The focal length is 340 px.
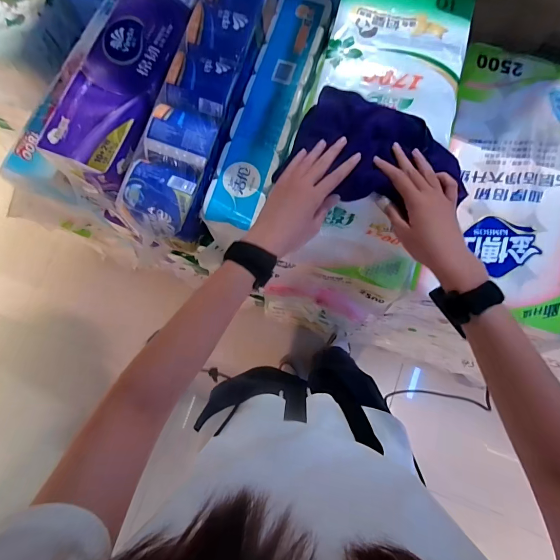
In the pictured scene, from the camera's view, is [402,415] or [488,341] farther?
[402,415]

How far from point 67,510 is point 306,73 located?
67.0 cm

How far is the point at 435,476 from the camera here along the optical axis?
136.3 cm

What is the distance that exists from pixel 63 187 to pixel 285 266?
1.667ft

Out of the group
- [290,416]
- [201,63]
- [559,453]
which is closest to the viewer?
[559,453]

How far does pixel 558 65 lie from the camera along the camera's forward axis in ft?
1.998

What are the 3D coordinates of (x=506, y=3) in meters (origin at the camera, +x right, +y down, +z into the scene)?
(0.378, -0.460, 0.563)

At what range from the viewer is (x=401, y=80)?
47.3cm

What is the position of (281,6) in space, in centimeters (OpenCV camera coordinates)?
(0.2, -50.5, 62.5)

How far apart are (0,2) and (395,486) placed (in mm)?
1338

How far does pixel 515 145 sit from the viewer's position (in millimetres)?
583

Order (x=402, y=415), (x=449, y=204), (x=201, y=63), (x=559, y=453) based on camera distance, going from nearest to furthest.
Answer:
1. (x=559, y=453)
2. (x=449, y=204)
3. (x=201, y=63)
4. (x=402, y=415)

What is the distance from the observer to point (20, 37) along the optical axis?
33.92 inches

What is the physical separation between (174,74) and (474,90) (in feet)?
1.685

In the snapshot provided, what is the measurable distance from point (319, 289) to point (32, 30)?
0.987m

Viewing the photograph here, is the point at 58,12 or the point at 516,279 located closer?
the point at 516,279

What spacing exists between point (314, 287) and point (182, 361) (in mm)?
369

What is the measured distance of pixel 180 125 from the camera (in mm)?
519

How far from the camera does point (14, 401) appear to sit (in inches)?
58.52

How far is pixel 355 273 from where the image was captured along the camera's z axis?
546mm

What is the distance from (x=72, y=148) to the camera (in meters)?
0.537

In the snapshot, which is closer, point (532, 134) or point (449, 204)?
point (449, 204)

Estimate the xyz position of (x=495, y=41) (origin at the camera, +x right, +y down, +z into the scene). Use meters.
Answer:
(0.405, -0.448, 0.636)
